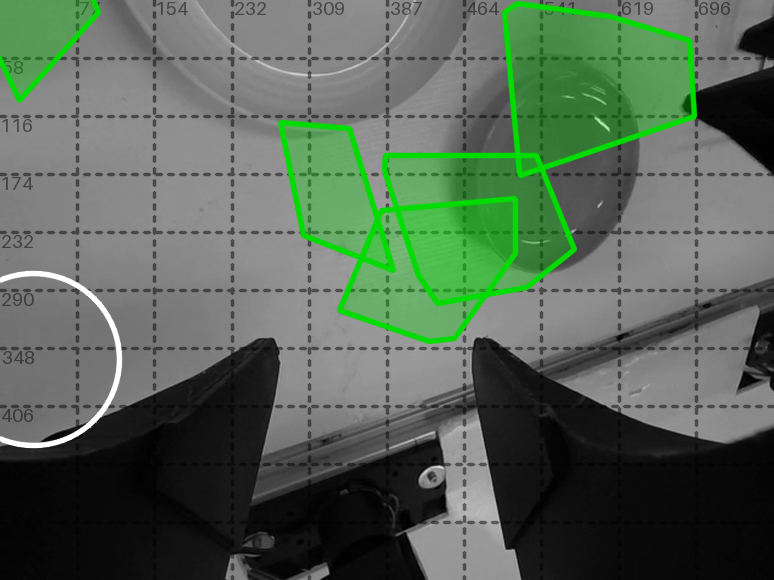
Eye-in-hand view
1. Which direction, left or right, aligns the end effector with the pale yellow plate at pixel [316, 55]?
left
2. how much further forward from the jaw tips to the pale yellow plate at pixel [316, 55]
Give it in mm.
about 198 millimeters
